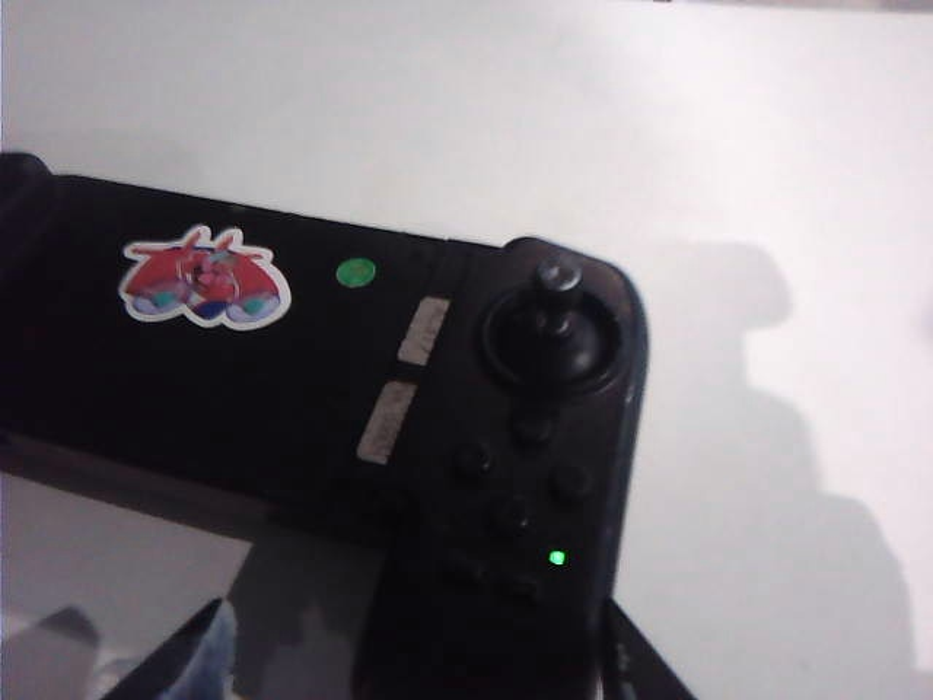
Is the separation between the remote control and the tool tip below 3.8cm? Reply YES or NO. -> NO
